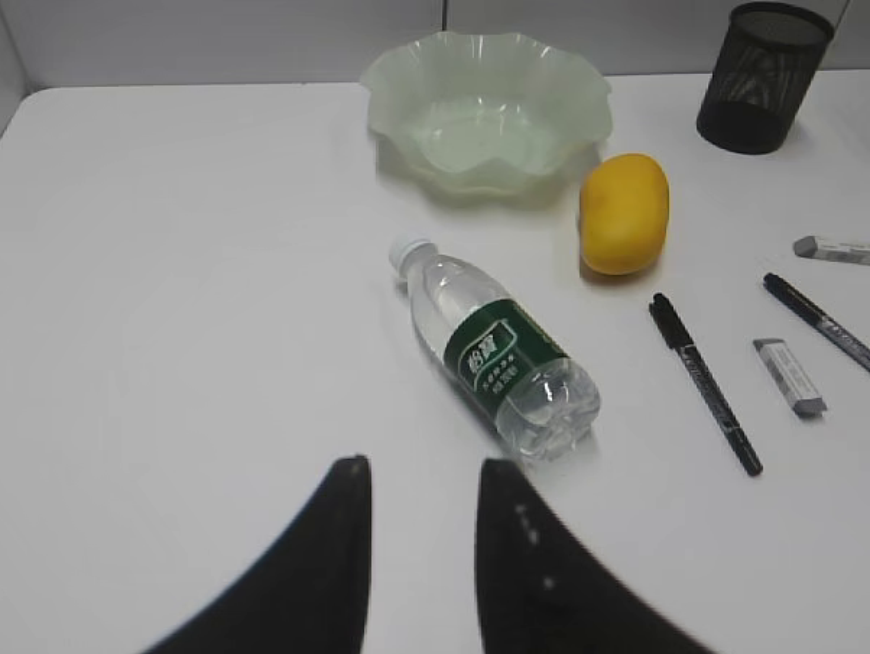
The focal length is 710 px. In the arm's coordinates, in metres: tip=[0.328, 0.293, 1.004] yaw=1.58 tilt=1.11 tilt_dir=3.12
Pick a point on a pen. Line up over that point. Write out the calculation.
Pen: pixel (669, 324)
Going straight down, the gripper lands: below the picture
Offset right in the picture ~ 0.183 m
Offset up in the picture ~ 0.266 m
Picture right, in the arm's axes = (cos(yaw), sin(yaw)) = (cos(1.58), sin(1.58)) = (-0.009, 1.000)
Picture up, in the arm's axes = (-sin(yaw), cos(yaw)) = (-1.000, -0.009)
Move = offset right * picture right + offset up * picture up = 0.183 * (-0.009, 1.000) + 0.266 * (-1.000, -0.009) = (-0.268, 0.181) m
Target = tip + move = (0.328, 0.293) + (-0.268, 0.181) = (0.060, 0.474) m
Length of the move = sqrt((-0.268)**2 + 0.181**2) = 0.323 m
Lined up to begin with (within 0.02 m)? 0.323 >= 0.02, so no
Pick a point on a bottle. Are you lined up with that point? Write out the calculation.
Bottle: pixel (541, 401)
Going straight down, the gripper lands: below the picture
Offset right in the picture ~ 0.079 m
Offset up in the picture ~ 0.172 m
Picture right, in the arm's axes = (cos(yaw), sin(yaw)) = (cos(1.58), sin(1.58)) = (-0.009, 1.000)
Picture up, in the arm's axes = (-sin(yaw), cos(yaw)) = (-1.000, -0.009)
Move = offset right * picture right + offset up * picture up = 0.079 * (-0.009, 1.000) + 0.172 * (-1.000, -0.009) = (-0.173, 0.077) m
Target = tip + move = (0.328, 0.293) + (-0.173, 0.077) = (0.155, 0.370) m
Length of the move = sqrt((-0.173)**2 + 0.077**2) = 0.189 m
Lined up (within 0.02 m)? 0.189 >= 0.02, so no
